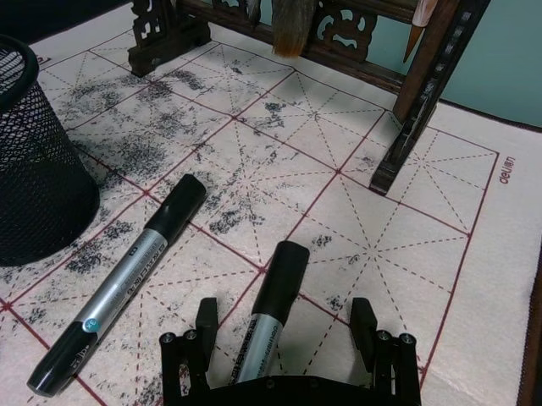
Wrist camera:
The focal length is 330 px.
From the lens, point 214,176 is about 24.0 cm away.
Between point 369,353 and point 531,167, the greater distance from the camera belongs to point 531,167.
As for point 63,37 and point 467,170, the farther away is point 63,37.
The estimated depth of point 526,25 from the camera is 25.2 cm.
